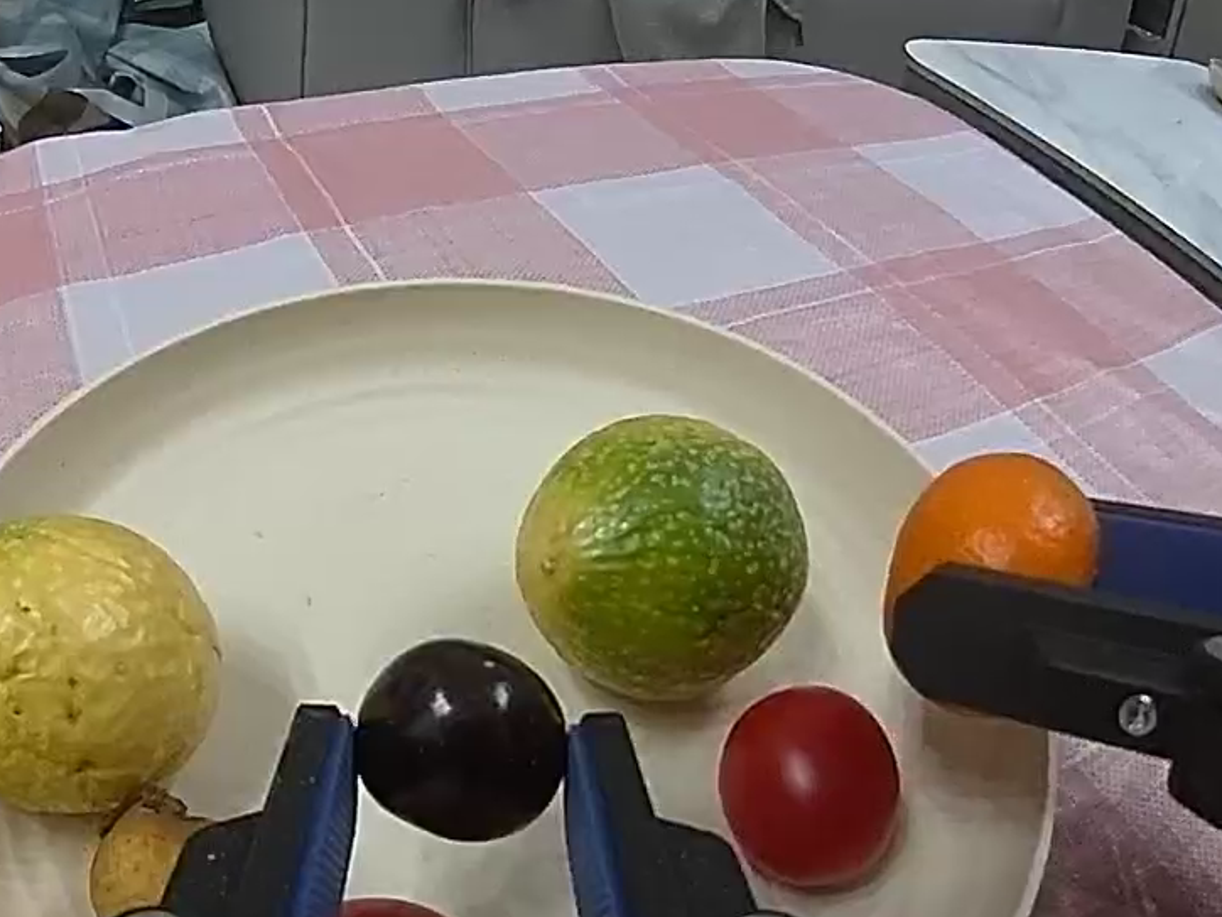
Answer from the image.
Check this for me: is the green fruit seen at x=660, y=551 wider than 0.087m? No
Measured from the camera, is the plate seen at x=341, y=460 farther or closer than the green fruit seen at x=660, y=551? Farther
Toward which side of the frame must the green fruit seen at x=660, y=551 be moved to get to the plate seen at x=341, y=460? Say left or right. Left
